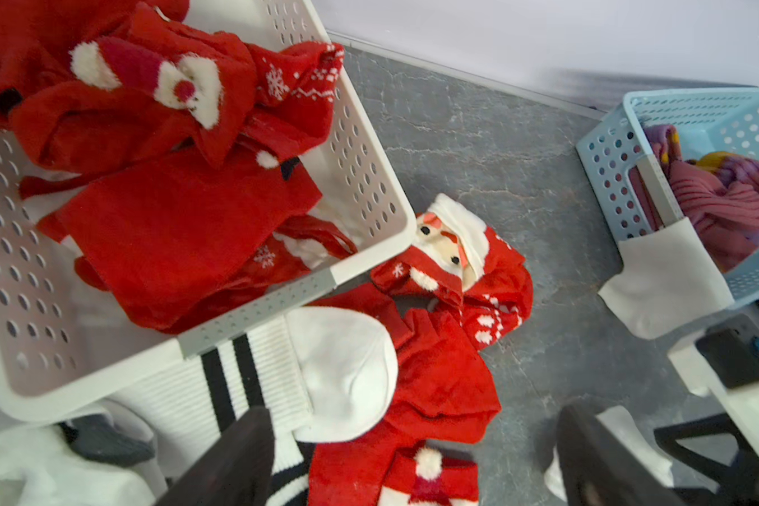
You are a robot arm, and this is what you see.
[request] Toward which side of the picture must the white basket at (x=367, y=175) be pushed to come into line with the gripper?
[reply] right
[request] Down or up in the picture: which way must the red socks at (x=441, y=374) go to end up at the white basket at (x=367, y=175)?
[reply] up
[request] For the gripper to line itself up with the red socks at (x=441, y=374), does it need to move left or right?
[reply] right
